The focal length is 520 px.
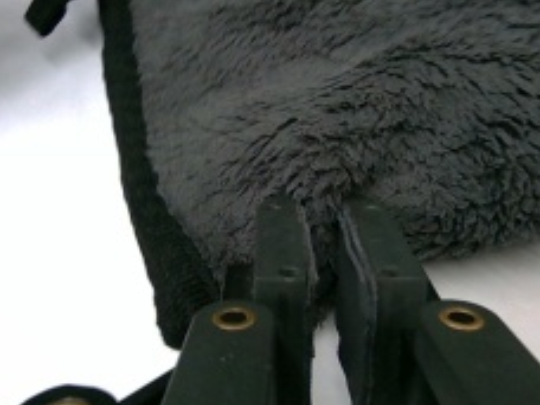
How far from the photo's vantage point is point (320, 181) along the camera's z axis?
11.0 cm

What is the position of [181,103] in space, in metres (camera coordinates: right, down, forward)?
(-0.027, -0.031, 0.159)

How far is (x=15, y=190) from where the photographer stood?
178 mm

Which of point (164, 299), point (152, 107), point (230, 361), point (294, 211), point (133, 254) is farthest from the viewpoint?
point (152, 107)

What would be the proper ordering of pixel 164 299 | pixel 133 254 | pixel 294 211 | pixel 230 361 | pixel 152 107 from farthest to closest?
1. pixel 152 107
2. pixel 133 254
3. pixel 164 299
4. pixel 294 211
5. pixel 230 361

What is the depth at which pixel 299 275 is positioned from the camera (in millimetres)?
74

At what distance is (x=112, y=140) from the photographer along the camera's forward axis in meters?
0.172

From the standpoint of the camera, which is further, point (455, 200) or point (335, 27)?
point (335, 27)

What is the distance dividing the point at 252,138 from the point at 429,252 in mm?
52

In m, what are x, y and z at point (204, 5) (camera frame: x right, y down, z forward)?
(-0.021, -0.065, 0.170)

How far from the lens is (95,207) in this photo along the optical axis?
162mm

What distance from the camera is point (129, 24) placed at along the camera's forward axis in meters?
0.183

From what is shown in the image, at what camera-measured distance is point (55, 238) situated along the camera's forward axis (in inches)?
6.40

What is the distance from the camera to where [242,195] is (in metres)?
0.120

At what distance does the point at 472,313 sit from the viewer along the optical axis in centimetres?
6.9

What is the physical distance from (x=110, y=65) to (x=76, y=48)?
33 mm

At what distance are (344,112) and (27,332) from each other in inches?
4.36

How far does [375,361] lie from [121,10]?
6.25 inches

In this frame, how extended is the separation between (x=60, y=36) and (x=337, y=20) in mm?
123

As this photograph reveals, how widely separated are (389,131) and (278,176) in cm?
2.6

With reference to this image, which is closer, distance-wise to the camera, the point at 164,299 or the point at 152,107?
the point at 164,299

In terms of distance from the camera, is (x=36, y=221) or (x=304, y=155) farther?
(x=36, y=221)

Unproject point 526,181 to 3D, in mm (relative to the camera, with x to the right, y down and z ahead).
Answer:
(47, -4, 94)
